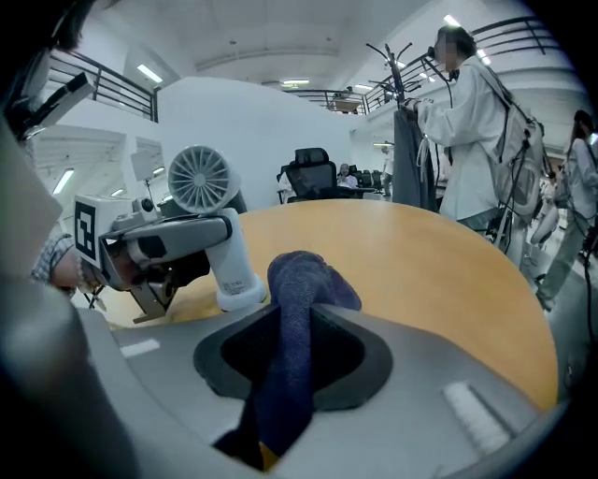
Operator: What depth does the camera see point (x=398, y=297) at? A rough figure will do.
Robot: 13 cm
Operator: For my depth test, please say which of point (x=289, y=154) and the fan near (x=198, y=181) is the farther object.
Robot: point (x=289, y=154)
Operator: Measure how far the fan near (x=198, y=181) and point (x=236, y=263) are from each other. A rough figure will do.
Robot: 9 cm
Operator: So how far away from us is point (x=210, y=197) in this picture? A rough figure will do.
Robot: 11 cm
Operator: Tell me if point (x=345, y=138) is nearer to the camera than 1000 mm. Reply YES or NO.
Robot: NO
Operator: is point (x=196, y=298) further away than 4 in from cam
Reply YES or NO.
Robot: YES
